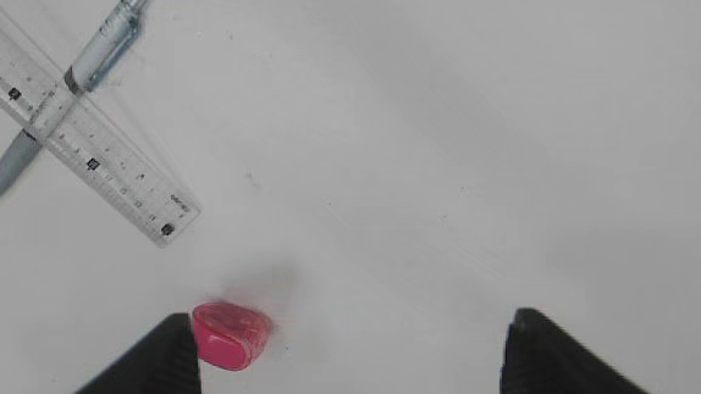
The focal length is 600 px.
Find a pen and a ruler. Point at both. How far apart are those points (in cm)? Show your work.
Pen: pixel (119, 31), depth ≈ 29.9 cm
Ruler: pixel (39, 103), depth ≈ 30.5 cm
Difference in the image plane ≈ 5.5 cm
Depth difference = 30.5 - 29.9 = 0.6 cm
Straight-line distance = sqrt(difference in the image plane^2 + depth difference^2) = sqrt(5.5^2 + 0.6^2) = 5.5 cm
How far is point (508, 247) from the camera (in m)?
0.312
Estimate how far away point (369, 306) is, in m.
0.323
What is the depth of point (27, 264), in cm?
33.2
